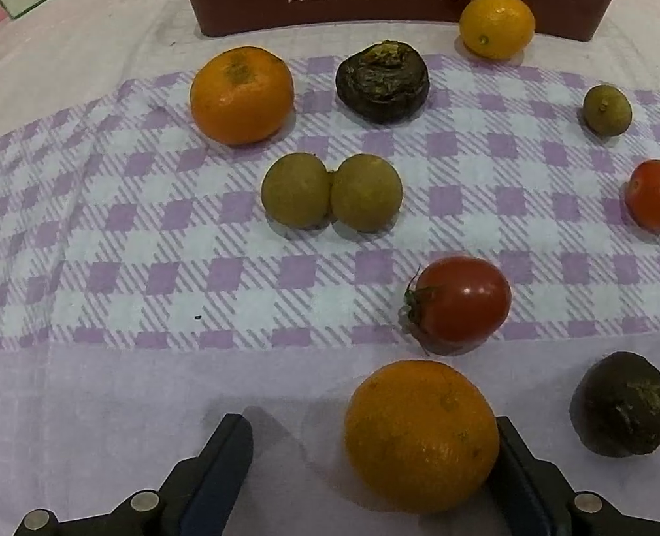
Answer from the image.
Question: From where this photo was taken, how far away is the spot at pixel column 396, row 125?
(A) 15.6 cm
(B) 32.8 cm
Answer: A

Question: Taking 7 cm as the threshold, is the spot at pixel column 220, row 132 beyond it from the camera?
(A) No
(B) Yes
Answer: B

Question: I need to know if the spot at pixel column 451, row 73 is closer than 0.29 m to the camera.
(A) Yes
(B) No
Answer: A

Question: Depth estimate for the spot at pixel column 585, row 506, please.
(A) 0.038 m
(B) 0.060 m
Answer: B

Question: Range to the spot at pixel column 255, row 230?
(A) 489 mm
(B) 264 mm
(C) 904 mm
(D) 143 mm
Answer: D

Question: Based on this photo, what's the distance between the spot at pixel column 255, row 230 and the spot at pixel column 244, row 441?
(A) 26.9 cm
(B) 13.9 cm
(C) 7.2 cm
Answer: C

